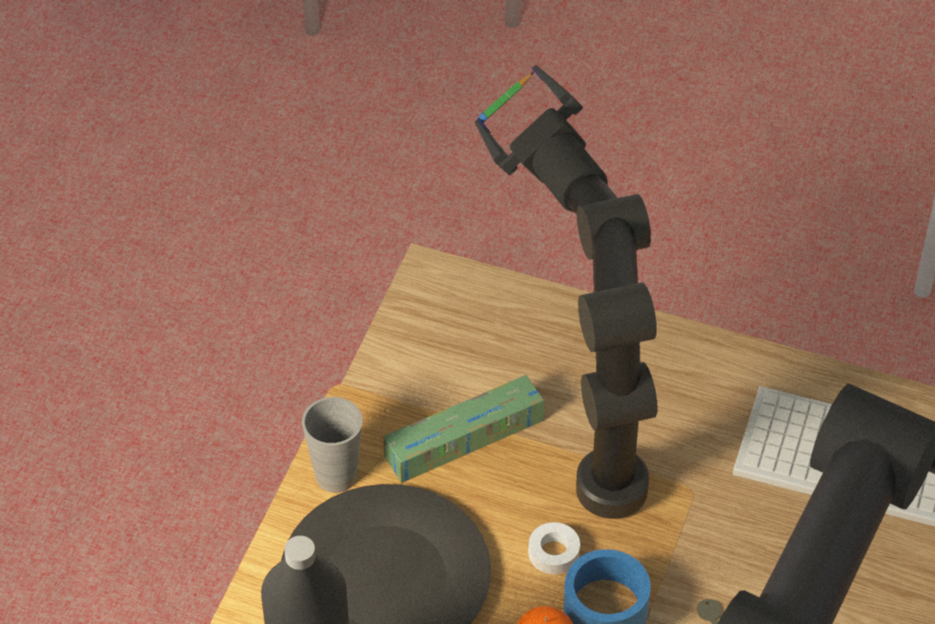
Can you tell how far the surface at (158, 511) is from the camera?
12.9 ft
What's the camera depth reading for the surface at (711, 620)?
9.0 ft
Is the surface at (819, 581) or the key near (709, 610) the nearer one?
the surface at (819, 581)
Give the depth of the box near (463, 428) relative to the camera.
9.4 ft
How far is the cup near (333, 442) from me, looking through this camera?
9.4 ft
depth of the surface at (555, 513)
9.3 ft
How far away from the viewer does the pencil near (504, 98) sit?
9.8 ft
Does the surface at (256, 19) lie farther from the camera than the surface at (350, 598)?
yes
